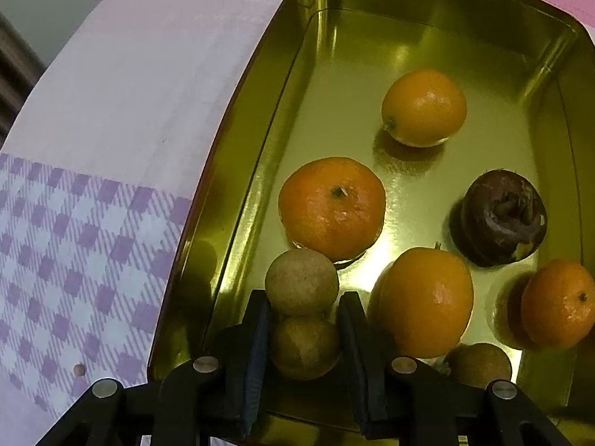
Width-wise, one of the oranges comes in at 3.9 centimetres.
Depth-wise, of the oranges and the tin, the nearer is the oranges.
